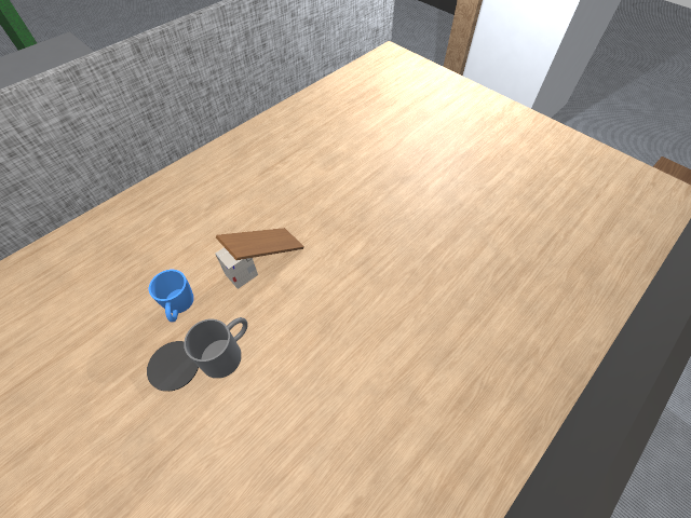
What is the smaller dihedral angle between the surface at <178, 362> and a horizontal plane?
0°
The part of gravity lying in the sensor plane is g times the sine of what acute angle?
34°
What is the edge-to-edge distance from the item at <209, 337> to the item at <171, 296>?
74 millimeters
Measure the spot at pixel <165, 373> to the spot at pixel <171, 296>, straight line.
167 millimeters
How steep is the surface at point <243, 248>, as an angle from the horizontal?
35°
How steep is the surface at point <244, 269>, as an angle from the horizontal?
90°
